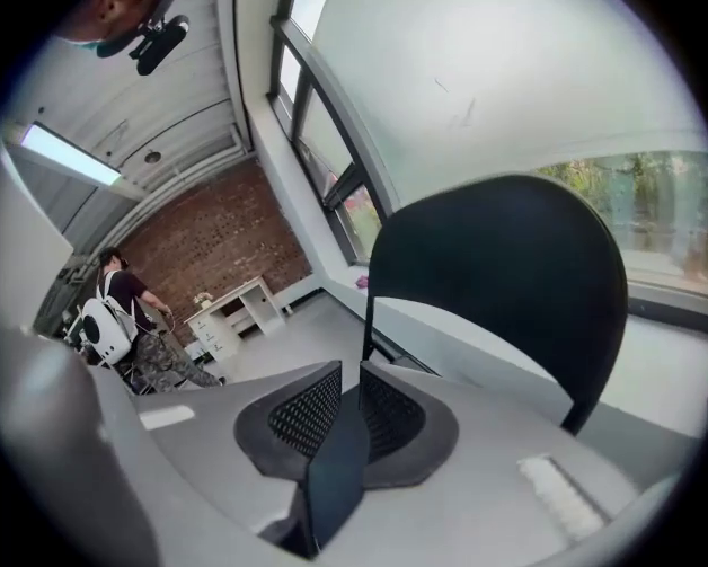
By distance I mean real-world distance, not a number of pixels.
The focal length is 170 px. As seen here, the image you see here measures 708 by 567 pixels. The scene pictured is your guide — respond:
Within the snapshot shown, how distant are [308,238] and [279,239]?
101.2cm

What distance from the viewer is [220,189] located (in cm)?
189.5

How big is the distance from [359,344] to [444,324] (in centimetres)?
79.2

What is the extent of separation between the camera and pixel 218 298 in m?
2.142

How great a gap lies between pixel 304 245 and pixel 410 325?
5.818 feet

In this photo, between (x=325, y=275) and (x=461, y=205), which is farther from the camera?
(x=325, y=275)

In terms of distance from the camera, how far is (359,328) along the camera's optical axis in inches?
54.29

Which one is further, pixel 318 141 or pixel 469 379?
pixel 318 141

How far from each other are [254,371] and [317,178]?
1.923 metres

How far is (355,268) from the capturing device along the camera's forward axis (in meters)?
1.598

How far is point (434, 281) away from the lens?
0.255 metres

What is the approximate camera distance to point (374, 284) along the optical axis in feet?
1.329

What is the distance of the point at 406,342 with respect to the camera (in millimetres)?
781

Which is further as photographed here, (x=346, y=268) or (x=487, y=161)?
(x=346, y=268)

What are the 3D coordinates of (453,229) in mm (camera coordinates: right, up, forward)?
(133, 72, 204)

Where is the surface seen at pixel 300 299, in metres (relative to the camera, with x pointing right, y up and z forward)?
(-0.843, -0.250, 2.618)

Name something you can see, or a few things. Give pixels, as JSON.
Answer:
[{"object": "backrest", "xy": [501, 277]}]

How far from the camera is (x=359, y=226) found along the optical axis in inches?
60.09
